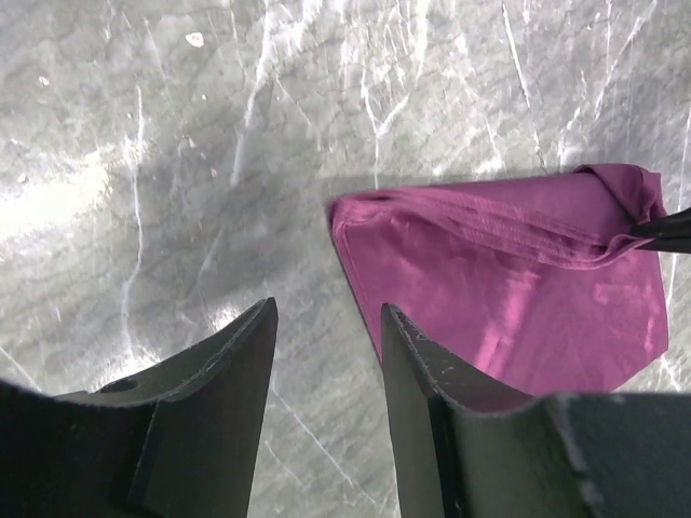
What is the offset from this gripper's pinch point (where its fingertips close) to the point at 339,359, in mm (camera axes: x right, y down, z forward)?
(3, 40, 97)

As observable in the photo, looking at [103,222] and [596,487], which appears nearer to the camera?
[596,487]

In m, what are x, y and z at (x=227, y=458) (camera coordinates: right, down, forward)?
(-0.025, 0.043, 0.091)

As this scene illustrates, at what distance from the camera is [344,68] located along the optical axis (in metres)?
0.220

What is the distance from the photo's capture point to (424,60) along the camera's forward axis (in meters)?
0.237

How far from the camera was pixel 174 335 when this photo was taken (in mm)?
207

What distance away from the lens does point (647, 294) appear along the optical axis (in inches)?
13.76

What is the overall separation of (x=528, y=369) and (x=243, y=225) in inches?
9.08

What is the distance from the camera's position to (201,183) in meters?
0.201

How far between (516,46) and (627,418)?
28.5 centimetres

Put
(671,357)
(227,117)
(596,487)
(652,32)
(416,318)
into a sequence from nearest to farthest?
1. (596,487)
2. (227,117)
3. (416,318)
4. (652,32)
5. (671,357)

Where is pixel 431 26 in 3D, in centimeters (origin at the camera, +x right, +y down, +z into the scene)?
(4.9, -13.2, 23.6)

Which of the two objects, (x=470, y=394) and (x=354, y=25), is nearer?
(x=470, y=394)

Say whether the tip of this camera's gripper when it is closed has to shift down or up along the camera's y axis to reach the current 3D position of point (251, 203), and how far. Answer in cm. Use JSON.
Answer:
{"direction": "up", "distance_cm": 4.7}

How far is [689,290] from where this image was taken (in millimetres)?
382

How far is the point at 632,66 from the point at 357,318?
0.274 metres

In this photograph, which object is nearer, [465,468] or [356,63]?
[465,468]

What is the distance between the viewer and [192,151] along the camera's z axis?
0.197 metres

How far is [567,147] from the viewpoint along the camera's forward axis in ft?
0.957

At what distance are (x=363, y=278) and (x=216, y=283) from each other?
8.1 centimetres

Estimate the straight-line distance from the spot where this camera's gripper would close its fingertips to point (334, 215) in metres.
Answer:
0.091

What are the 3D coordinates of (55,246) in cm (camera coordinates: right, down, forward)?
(-12.5, -0.7, 18.1)

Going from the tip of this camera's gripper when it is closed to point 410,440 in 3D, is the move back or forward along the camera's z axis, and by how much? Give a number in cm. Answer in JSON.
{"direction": "back", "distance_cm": 6.6}

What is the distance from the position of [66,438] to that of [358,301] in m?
0.204

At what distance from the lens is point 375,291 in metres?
0.247

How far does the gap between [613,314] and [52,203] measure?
1.253ft

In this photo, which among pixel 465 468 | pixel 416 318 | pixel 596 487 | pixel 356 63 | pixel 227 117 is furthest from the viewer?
pixel 416 318
